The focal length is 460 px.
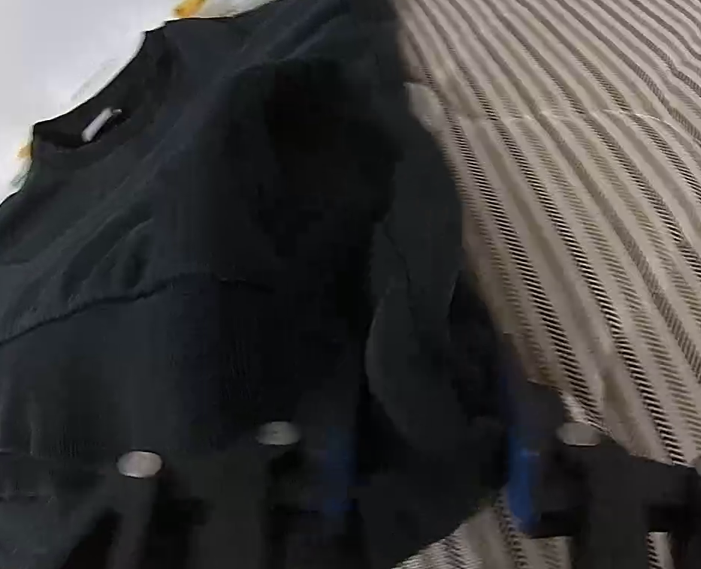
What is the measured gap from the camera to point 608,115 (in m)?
0.146

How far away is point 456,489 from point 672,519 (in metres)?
0.050

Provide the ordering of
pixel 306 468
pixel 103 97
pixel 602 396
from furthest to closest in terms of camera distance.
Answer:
pixel 103 97
pixel 602 396
pixel 306 468

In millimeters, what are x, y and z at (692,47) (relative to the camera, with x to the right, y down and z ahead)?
(142, -98, 138)

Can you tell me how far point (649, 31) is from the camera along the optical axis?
152 mm

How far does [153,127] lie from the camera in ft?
0.969

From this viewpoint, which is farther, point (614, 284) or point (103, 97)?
point (103, 97)

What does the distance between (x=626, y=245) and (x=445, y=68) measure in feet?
0.406

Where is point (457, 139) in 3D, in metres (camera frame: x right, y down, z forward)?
(0.042, -0.057, 0.175)

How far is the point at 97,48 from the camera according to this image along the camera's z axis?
0.364m

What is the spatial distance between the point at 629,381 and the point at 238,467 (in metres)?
0.099

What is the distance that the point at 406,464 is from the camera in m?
0.099

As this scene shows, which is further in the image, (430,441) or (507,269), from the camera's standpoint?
(507,269)

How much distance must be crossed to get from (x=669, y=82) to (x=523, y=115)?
6.3 centimetres

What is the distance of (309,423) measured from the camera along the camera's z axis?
9.2 cm

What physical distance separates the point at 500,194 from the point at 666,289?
6.7 cm

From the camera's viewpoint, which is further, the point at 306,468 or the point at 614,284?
the point at 614,284

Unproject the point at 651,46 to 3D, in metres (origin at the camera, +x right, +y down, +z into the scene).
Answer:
(0.126, -0.100, 0.148)

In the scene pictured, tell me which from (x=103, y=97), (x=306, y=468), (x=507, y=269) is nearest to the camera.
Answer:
(x=306, y=468)

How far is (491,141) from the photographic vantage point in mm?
166

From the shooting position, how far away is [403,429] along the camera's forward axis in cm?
10.0

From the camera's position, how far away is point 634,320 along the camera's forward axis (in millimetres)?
114

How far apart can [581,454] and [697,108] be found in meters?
0.139
